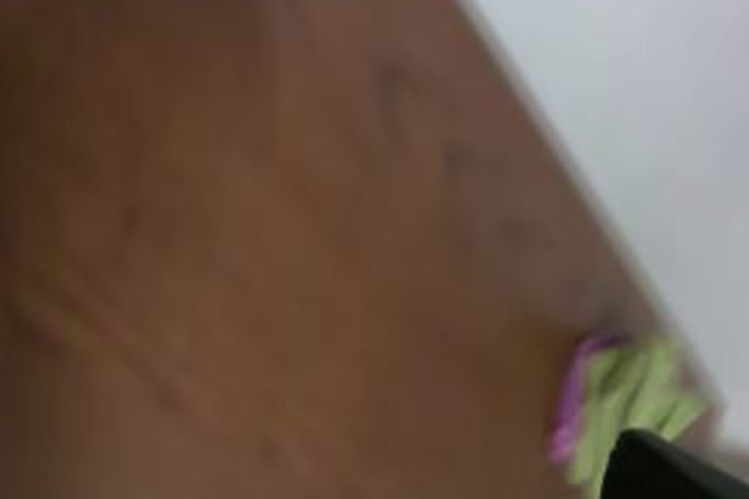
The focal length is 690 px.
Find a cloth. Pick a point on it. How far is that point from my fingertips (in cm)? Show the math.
Where the fingertips would meet: pixel (268, 466), depth ≈ 9.5 cm
Cloth: pixel (624, 383), depth ≈ 63.8 cm
Ahead = object depth − fingertip depth = 63.8 − 9.5 = 54.3 cm
Right of the fingertips ≈ 32.7 cm
Down from the fingertips ≈ 11.6 cm
Total distance = √(ahead² + right² + down²) = √(54.3² + 32.7² + 11.6²) = 64.4 cm
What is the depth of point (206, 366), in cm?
38.5
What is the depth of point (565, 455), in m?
0.662
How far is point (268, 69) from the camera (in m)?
0.395
